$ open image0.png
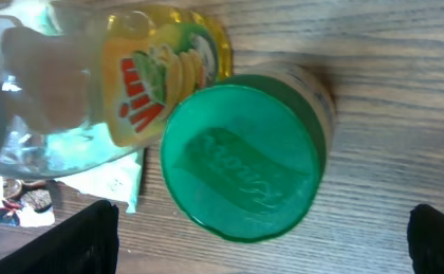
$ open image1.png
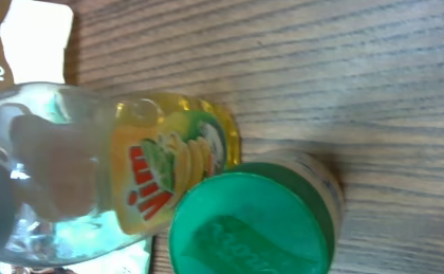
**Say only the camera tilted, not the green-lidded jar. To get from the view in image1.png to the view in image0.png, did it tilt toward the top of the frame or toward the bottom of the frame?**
toward the bottom of the frame

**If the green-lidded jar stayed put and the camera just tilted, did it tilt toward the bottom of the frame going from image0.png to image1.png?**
no

